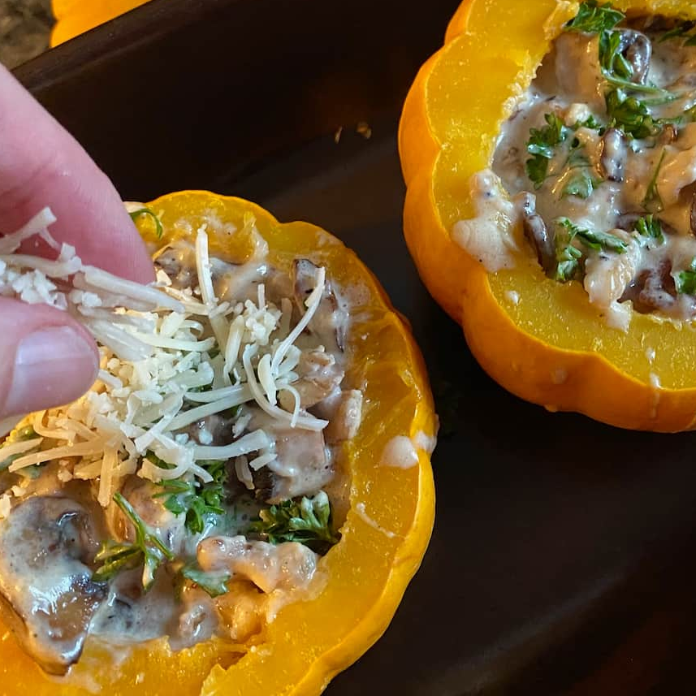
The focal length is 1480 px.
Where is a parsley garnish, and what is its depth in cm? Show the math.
Location: (131, 551)
Opposite edges: (110, 579), (138, 515)
Size in the image = √((138 − 110)² + (579 − 515)²) = 70 px
Physical size ≈ 1.5 cm
Distance = focal length × physical size / size in the image = 1480 × 1.5 / 70 = 31.7 cm
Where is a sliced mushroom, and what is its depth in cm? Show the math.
Location: (258, 561)
Opposite edges: (196, 551), (313, 570)
Size in the image = √((313 − 196)² + (570 − 551)²) = 119 px
Physical size ≈ 2.6 cm
Distance = focal length × physical size / size in the image = 1480 × 2.6 / 119 = 32.3 cm
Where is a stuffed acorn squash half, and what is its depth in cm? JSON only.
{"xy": [657, 179], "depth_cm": 35.5}
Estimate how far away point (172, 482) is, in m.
0.325
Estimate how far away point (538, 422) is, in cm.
38.8
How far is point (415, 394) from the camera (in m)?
0.351
